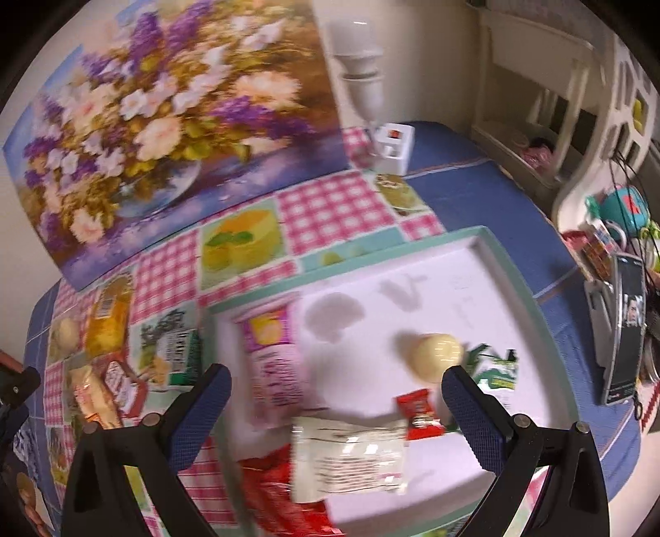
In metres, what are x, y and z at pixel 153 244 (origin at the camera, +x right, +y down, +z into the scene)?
(-0.294, -0.075, 0.330)

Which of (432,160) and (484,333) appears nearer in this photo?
(484,333)

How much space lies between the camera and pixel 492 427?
0.198 ft

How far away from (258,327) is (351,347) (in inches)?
3.16

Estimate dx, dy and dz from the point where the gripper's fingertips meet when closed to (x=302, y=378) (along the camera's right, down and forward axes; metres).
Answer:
(-0.024, 0.027, 0.046)

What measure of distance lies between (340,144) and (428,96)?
9.89 inches

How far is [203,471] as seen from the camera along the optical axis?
170 millimetres

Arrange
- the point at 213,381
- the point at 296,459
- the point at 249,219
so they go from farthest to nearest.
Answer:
the point at 249,219 → the point at 296,459 → the point at 213,381

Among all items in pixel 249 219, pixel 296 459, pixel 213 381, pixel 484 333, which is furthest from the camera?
pixel 249 219

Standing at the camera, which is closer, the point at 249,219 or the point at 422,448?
the point at 422,448

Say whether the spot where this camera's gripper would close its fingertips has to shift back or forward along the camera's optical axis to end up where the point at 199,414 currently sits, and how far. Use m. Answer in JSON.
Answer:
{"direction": "back", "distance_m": 0.056}

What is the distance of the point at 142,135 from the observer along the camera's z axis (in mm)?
217

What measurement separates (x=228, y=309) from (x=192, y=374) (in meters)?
0.072

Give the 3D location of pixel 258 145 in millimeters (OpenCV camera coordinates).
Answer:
(-99, -192, 284)

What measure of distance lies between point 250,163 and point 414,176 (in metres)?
0.226

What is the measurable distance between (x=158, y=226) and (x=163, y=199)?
4.6cm

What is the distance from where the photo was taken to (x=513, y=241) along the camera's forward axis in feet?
0.805

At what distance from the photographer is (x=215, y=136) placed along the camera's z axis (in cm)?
25.8

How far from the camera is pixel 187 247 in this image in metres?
0.309

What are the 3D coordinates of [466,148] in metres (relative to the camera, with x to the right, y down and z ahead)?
(0.230, -0.247, 0.346)

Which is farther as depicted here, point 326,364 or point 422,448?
point 326,364

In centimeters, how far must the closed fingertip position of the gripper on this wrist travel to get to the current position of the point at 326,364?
8.4

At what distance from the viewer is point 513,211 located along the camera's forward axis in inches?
10.55

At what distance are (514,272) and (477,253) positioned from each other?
5.1 centimetres

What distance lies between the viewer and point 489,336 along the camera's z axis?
19.8 centimetres

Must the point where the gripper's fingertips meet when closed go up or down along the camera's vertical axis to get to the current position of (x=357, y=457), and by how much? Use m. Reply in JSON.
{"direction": "down", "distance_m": 0.073}

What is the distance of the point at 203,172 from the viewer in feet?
0.939
